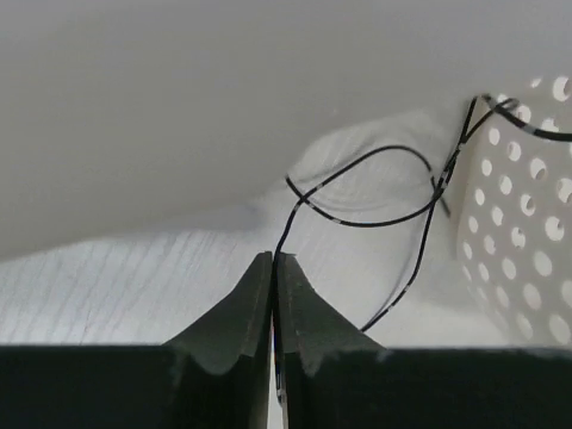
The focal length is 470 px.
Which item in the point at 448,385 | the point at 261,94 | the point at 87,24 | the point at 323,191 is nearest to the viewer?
the point at 448,385

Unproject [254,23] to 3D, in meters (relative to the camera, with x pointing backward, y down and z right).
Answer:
(-0.130, -0.054, -0.009)

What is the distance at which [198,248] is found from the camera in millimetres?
157

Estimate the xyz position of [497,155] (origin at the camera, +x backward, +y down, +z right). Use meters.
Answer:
(-0.146, -0.018, 0.066)

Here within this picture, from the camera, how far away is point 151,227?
5.82 inches

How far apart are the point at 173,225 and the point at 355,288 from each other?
79 mm

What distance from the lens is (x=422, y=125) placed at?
0.537 ft

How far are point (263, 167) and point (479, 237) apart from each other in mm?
77

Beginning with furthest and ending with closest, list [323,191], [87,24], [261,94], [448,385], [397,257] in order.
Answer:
[397,257] → [323,191] → [261,94] → [87,24] → [448,385]

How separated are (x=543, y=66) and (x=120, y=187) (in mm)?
153

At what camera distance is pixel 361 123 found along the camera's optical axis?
0.156 meters

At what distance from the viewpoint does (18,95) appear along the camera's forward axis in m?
0.119

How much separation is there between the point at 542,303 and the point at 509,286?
18mm

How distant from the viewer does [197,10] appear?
124 millimetres

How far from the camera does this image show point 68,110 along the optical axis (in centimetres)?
12.5

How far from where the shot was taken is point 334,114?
0.495 ft

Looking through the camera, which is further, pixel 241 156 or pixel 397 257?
pixel 397 257

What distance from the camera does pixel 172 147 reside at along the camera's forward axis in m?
0.138

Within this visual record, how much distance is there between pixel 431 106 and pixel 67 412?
0.154 metres

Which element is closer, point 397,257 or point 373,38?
point 373,38

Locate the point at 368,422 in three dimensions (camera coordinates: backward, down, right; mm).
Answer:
(-31, 14, 5)

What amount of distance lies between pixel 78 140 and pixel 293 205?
0.233ft

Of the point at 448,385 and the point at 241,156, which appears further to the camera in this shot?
the point at 241,156
